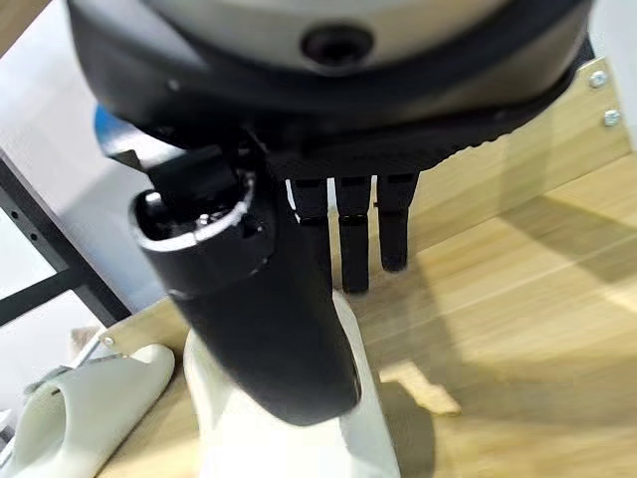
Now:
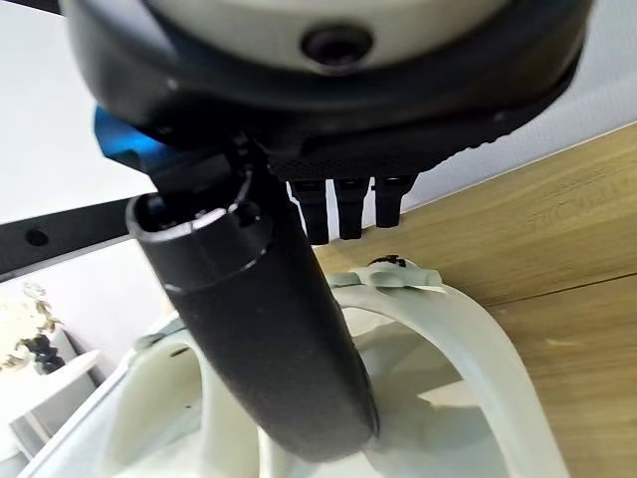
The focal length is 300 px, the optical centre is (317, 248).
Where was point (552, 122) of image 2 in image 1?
hidden
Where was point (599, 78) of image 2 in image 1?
hidden
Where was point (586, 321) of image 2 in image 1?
hidden
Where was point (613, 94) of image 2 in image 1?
hidden
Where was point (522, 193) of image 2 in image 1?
hidden
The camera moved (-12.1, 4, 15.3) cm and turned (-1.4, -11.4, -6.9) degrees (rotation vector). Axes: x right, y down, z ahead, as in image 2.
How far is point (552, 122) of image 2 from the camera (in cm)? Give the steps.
In image 1: hidden, so can't triangulate
Estimated depth ≈ 14.1 cm
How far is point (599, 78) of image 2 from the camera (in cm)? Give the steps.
In image 1: hidden, so can't triangulate
Estimated depth ≈ 13.1 cm
